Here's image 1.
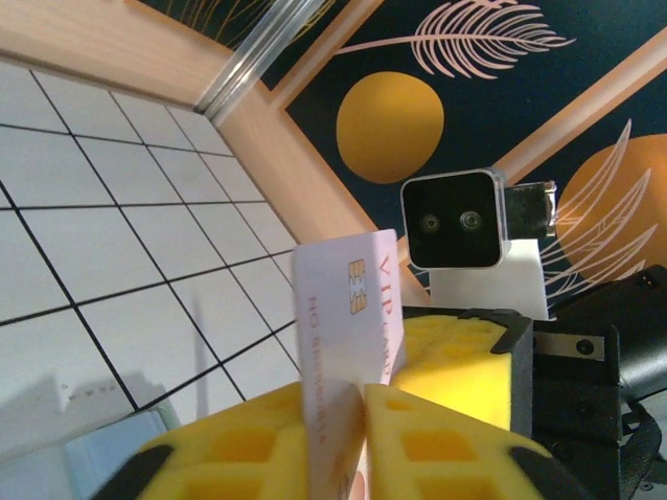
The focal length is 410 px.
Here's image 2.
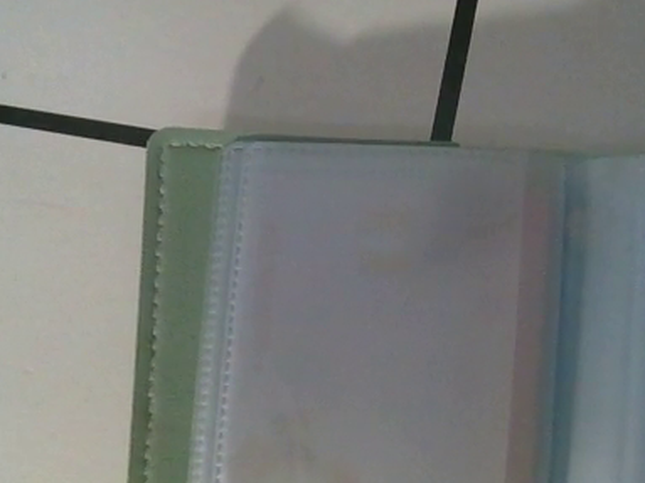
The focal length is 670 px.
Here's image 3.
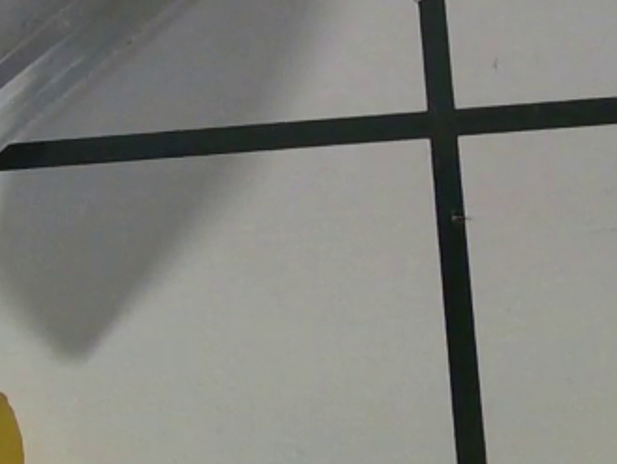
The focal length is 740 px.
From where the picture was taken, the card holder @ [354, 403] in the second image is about 11.8 centimetres away.
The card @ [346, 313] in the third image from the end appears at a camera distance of 8.4 centimetres.
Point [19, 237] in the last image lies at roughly 11.1 centimetres from the camera.
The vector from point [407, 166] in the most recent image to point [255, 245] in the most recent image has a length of 2.4 centimetres.
